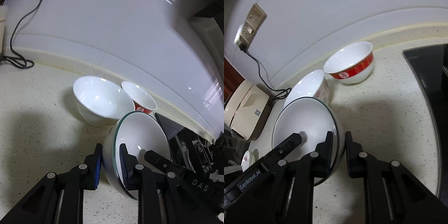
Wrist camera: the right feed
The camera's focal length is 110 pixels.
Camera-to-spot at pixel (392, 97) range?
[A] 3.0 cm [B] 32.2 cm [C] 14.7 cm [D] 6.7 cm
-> C
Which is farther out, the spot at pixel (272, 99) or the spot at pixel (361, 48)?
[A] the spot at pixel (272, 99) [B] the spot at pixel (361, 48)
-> A
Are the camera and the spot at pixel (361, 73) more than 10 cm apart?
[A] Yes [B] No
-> A
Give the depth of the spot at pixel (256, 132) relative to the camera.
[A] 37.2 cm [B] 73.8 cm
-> A
